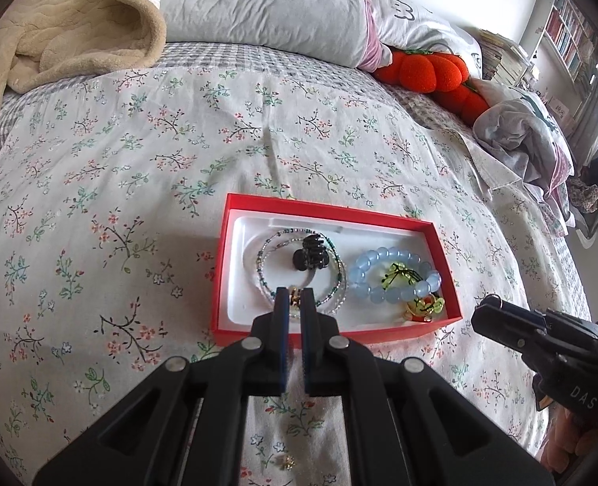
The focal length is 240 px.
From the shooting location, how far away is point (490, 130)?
47.5 cm

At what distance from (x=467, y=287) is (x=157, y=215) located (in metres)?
0.351

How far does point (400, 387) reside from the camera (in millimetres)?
61

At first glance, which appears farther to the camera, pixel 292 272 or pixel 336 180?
pixel 336 180

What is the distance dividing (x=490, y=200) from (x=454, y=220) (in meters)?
0.203

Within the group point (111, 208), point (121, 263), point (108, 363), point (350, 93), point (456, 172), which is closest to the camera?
point (108, 363)

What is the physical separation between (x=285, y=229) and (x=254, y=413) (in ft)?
0.451

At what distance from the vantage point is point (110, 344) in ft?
0.408

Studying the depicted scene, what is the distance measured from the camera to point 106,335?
126mm

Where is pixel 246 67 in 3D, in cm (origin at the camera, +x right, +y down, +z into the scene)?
(-8.9, -30.3, 33.4)

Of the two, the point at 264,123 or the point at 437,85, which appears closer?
the point at 264,123

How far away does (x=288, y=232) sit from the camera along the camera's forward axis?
17.7cm

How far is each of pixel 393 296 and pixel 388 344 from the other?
0.060 metres

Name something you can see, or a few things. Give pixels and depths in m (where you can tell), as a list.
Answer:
- small gold earring (294,296)
- thin beaded bracelet (263,258)
- red box (220,262): 0.130 m
- beige blanket (66,37)
- blue bead bracelet (395,278)

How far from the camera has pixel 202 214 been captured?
0.659 ft

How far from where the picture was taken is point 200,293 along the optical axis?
0.564 ft

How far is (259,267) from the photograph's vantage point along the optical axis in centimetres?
15.6

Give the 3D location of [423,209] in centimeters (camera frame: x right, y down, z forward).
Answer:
(16.5, -4.3, 29.0)
